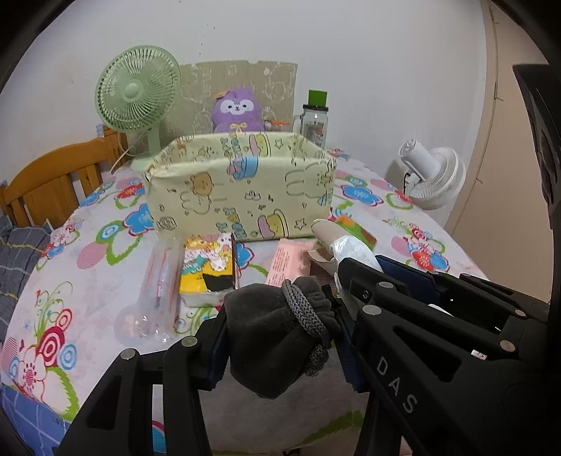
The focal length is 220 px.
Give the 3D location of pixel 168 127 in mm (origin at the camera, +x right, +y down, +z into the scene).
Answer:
(-360, -371, 538)

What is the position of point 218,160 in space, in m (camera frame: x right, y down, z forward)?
(-0.057, -0.075, 0.176)

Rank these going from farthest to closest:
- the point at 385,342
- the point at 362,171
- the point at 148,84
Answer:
the point at 362,171 > the point at 148,84 > the point at 385,342

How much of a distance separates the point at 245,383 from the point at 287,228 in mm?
177

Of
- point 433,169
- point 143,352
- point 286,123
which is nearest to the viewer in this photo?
point 143,352

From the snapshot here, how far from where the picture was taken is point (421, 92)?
592 millimetres

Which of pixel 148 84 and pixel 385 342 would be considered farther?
pixel 148 84

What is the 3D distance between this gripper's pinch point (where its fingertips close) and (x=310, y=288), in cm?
3.8

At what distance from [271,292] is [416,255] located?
0.238 m

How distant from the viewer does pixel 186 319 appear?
0.535ft

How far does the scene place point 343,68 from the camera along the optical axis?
1.720ft

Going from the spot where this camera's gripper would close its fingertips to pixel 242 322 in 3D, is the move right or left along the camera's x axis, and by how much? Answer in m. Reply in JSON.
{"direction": "left", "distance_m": 0.017}

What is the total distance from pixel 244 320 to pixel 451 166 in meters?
0.837

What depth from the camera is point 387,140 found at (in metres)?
0.727

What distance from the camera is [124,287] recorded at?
17.8 cm

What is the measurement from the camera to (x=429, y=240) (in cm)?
27.8

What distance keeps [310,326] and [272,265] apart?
5.05 inches

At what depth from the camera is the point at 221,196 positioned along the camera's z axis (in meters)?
0.197

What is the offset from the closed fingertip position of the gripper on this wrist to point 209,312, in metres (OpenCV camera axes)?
(-0.063, 0.023, 0.041)

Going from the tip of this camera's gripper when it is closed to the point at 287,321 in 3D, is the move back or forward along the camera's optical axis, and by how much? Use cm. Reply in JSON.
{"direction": "back", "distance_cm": 4.5}

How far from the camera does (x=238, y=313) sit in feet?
0.300

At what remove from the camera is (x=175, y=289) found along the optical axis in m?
0.161

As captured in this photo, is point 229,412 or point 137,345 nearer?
point 229,412

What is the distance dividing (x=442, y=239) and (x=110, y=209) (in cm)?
57.1

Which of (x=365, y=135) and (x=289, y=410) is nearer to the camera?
(x=289, y=410)

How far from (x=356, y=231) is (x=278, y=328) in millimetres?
165

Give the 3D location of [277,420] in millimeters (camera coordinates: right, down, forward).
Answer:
(-3, 114, 107)
